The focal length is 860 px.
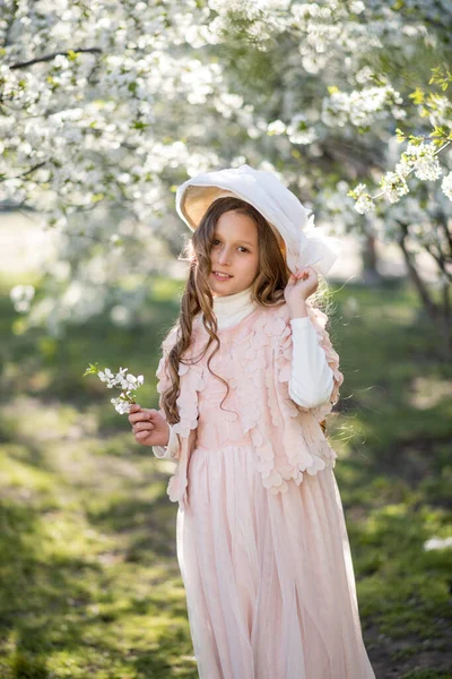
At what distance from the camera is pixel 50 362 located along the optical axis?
10500 millimetres

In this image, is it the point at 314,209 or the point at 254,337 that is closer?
the point at 254,337

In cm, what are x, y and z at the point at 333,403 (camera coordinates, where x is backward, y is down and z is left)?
(-276, 21, -35)

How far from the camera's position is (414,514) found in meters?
5.83

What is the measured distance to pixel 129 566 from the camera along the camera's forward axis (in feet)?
17.7

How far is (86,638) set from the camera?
4.23m

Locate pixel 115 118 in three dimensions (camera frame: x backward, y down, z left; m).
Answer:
(-4.09, -1.05, 0.53)

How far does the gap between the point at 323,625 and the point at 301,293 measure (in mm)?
1031

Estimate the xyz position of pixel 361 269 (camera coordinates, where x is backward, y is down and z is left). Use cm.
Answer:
(-1498, -121, -236)

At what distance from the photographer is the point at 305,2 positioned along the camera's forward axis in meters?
3.62

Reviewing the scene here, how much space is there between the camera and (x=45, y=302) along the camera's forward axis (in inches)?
400

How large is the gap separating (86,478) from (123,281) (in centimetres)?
540

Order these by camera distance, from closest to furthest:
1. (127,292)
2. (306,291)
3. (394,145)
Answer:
(306,291), (394,145), (127,292)

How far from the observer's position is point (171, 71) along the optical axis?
4.09m

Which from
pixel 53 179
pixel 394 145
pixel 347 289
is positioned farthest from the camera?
pixel 347 289

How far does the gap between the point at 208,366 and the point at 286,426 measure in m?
0.32

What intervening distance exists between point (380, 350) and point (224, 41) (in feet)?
23.5

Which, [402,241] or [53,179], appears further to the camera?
[402,241]

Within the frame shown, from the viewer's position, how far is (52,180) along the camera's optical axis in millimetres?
3641

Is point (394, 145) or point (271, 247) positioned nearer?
point (271, 247)

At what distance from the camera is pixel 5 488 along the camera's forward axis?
6523 millimetres

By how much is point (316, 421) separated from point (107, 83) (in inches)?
67.4

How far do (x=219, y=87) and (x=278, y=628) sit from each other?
9.22 ft
